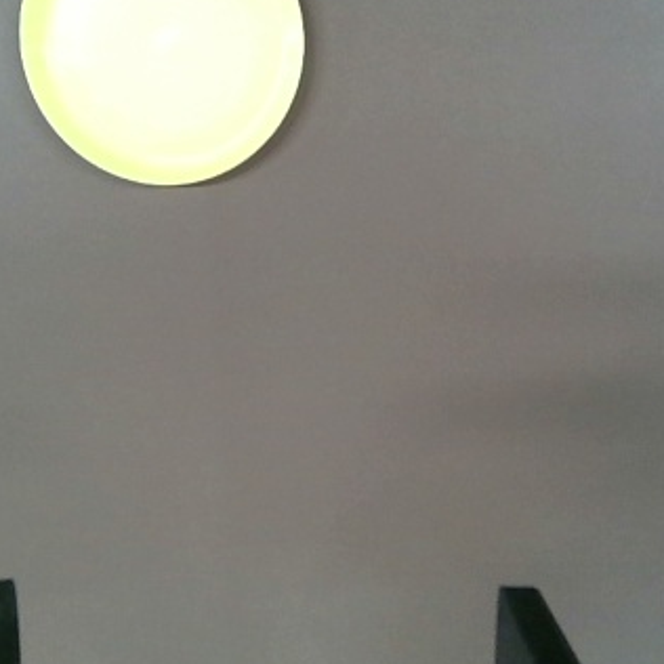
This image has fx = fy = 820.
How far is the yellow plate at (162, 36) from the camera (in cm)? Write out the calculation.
Actual size ~ 18.4 cm
Edge pixels: (19, 36), (303, 36)
Apparent size = 303 - 19 = 284 px
Depth = focal length * actual size / apparent size = 820 * 18.4 / 284 = 53.1 cm
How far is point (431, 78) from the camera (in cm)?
54.8
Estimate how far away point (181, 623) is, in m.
0.65
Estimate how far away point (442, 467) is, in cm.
61.8
